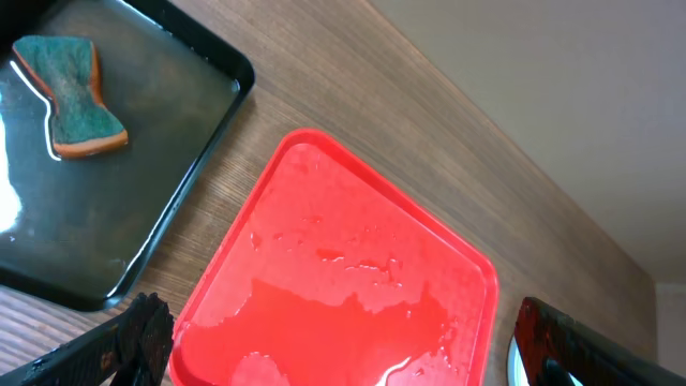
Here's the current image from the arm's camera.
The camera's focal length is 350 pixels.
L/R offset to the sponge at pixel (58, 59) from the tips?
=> 22.6 centimeters left.
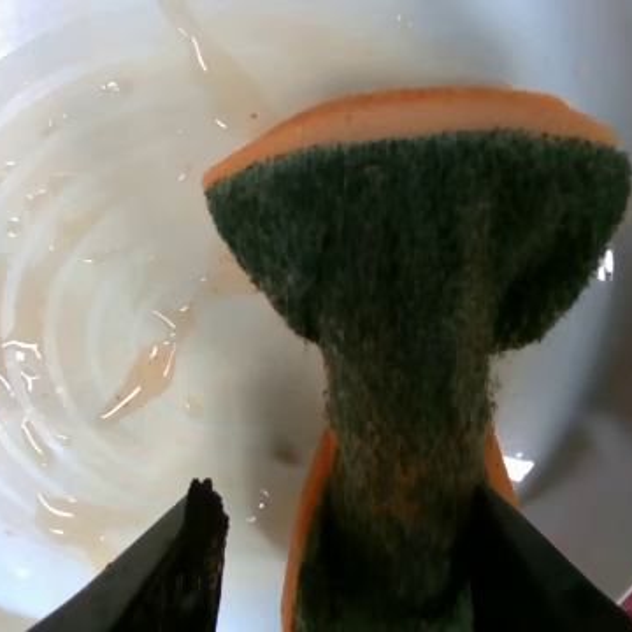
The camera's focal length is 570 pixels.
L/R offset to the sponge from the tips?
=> 0.9 centimeters right.
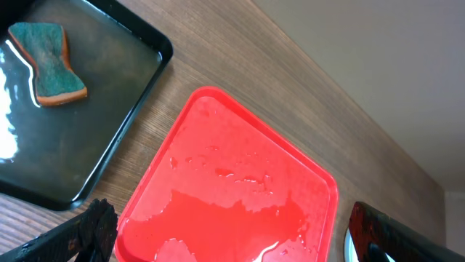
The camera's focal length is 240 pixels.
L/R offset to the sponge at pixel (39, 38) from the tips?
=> 22.5 centimeters left.
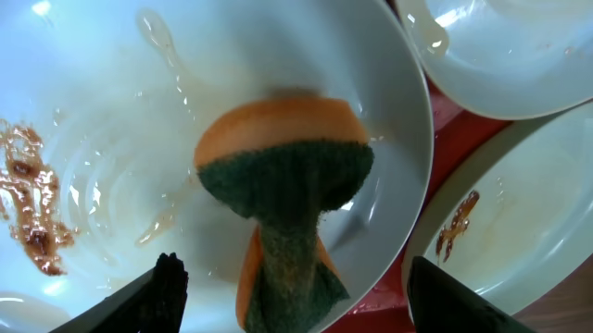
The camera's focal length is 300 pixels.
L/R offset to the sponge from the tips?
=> 0.3 centimeters left.
